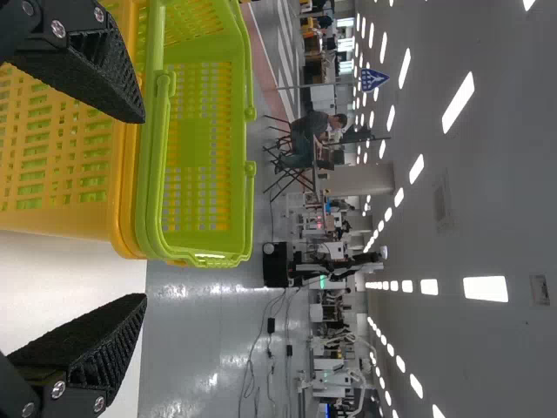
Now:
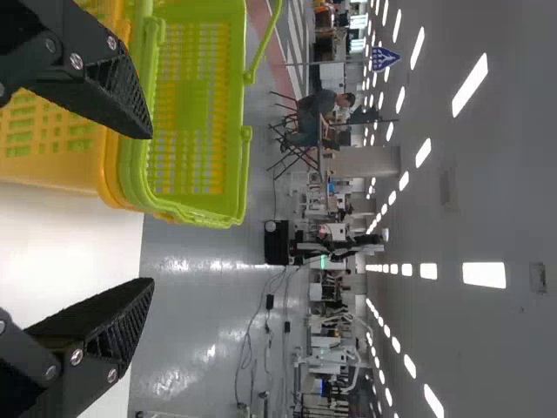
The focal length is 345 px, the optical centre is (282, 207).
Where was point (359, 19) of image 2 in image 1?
[346, 42]
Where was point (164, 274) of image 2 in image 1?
[164, 303]
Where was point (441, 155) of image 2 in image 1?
[434, 171]
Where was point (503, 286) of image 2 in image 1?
[505, 299]
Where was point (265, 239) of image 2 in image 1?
[263, 262]
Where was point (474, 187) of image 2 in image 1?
[469, 201]
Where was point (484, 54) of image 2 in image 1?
[470, 72]
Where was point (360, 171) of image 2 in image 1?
[355, 189]
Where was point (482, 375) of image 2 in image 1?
[491, 393]
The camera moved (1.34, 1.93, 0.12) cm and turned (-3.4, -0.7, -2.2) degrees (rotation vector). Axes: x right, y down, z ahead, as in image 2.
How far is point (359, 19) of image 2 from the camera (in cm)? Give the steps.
Same point in image 1: (346, 42)
Lens distortion: small
Without the rotation = (346, 42) rotated by (3.4, 0.7, 2.2) degrees = (359, 18)
Parallax in y = 18 - 19 = -1 px, too small to triangulate
Estimated depth ≈ 798.4 cm
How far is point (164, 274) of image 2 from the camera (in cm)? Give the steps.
Same point in image 1: (164, 303)
Lens distortion: small
Without the rotation = (164, 303) rotated by (3.4, 0.7, 2.2) degrees = (167, 277)
Parallax in x = 167 - 164 = 3 px, too small to triangulate
Estimated depth ≈ 205.8 cm
